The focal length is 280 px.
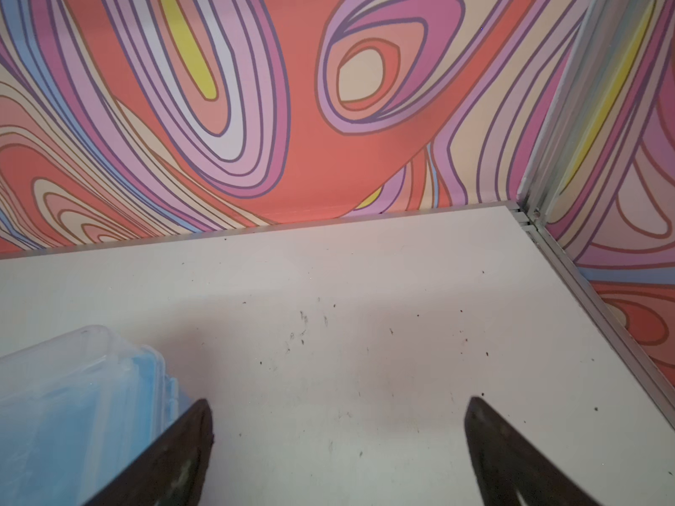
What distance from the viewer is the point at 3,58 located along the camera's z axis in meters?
0.33

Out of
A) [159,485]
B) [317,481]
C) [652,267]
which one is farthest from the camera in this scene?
[652,267]

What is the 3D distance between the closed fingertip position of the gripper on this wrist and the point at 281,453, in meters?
0.19

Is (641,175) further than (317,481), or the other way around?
(641,175)

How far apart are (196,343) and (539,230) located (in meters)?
0.51

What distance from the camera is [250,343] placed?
1.029 feet

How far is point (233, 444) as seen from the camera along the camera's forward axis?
0.809 ft

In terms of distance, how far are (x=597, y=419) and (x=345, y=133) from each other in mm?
383

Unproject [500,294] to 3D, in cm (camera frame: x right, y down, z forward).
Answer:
(18.5, 4.5, 32.6)

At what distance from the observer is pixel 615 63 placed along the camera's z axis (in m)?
0.31

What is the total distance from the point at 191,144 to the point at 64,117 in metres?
0.16

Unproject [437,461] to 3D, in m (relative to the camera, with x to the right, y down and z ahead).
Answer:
(0.079, 0.154, 0.226)

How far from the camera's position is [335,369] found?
285mm

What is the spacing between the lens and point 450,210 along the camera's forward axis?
45.6cm

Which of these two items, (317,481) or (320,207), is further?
(320,207)

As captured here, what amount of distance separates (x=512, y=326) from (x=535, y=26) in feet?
1.03

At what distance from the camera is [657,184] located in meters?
0.29

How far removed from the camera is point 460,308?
0.32 m

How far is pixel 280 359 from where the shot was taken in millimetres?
298

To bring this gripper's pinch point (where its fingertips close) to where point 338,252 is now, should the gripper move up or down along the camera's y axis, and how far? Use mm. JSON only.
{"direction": "up", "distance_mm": 51}

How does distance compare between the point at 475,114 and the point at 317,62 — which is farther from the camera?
the point at 475,114

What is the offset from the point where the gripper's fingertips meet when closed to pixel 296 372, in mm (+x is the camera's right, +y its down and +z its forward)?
(-40, 63, 191)

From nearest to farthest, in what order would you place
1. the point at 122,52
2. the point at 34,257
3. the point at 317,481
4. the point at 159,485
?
the point at 159,485 < the point at 317,481 < the point at 122,52 < the point at 34,257

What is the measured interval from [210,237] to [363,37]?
33.7cm

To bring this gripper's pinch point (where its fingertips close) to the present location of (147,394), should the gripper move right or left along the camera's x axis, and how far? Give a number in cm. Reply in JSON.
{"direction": "left", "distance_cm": 13.7}

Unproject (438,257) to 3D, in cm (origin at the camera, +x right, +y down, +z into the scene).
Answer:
(13.2, 0.6, 37.3)

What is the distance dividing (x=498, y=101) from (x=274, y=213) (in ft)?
1.16
